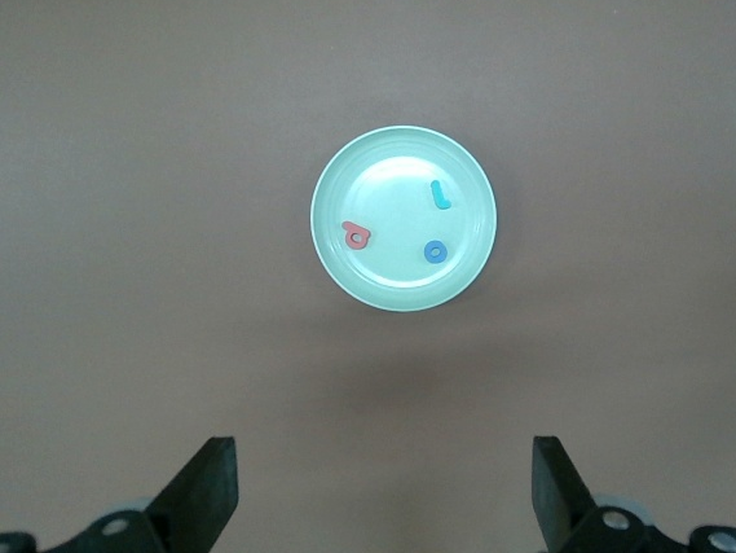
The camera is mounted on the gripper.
The gripper's remaining advance to be level with the green plate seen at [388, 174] is 0.393m.
In the gripper frame, the vertical correction needed to align with the green plate is 0.119m up.
